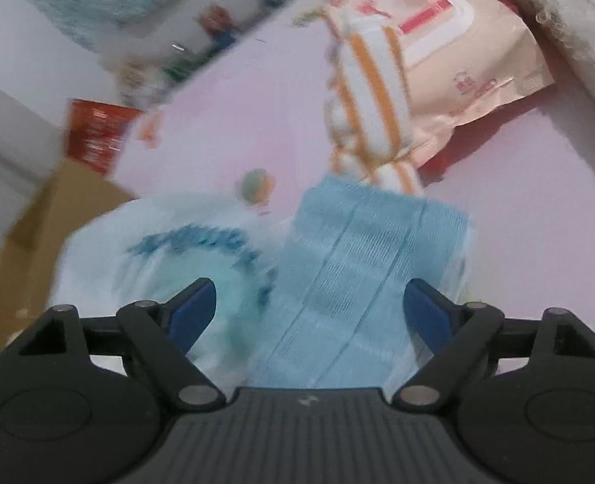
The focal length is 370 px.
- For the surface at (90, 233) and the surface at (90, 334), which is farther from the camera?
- Given the surface at (90, 233) and the surface at (90, 334), the farther one from the lens is the surface at (90, 233).
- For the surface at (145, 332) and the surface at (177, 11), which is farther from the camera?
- Given the surface at (145, 332) and the surface at (177, 11), the farther one from the lens is the surface at (177, 11).
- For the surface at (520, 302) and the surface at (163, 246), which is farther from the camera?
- Given the surface at (520, 302) and the surface at (163, 246), the farther one from the lens is the surface at (163, 246).
